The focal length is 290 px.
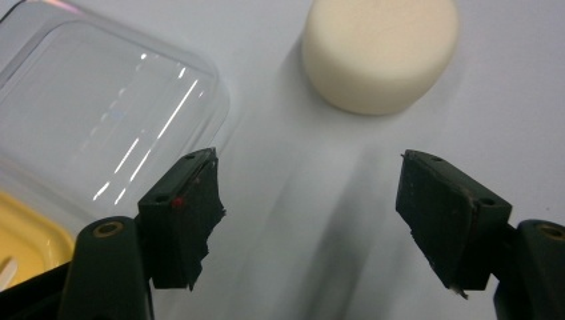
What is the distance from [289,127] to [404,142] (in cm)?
5.7

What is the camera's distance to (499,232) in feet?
0.220

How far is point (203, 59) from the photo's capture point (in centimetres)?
16.6

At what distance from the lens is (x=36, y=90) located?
17.0 cm

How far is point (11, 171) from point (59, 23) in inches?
3.86

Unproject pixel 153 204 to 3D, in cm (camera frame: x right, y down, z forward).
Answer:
(-3.0, 1.0, 6.6)

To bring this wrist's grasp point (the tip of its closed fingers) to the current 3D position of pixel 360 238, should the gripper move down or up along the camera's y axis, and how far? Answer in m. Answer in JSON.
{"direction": "down", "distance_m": 0.028}

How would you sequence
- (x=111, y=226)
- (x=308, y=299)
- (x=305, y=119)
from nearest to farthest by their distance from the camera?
(x=111, y=226) → (x=308, y=299) → (x=305, y=119)

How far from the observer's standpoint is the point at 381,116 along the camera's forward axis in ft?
0.480

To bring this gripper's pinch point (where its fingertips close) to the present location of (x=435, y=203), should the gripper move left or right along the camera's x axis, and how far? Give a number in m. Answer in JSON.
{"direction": "right", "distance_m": 0.033}

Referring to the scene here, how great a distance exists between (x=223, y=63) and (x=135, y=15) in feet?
0.233

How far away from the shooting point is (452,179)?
3.03 inches

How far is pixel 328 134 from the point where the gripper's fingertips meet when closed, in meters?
0.041

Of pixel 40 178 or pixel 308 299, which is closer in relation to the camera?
pixel 308 299

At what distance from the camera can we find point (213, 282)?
131 millimetres

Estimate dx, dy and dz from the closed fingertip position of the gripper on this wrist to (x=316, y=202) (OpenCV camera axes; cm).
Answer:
(0.6, 1.2, 2.3)

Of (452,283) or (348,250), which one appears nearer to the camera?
(452,283)

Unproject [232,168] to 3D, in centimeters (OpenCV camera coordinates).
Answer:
(-2.5, 0.4, 14.5)

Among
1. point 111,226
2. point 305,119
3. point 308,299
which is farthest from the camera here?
point 305,119

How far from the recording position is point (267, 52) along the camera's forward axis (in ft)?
0.537

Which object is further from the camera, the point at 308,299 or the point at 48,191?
the point at 48,191

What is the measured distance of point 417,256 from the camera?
126 millimetres

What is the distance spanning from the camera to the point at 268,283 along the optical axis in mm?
128

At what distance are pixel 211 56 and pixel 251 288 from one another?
0.126 meters

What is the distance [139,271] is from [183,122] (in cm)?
11.2

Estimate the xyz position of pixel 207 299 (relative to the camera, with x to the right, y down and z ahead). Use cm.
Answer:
(-3.4, 6.2, 12.9)

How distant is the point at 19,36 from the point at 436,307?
27.8 centimetres
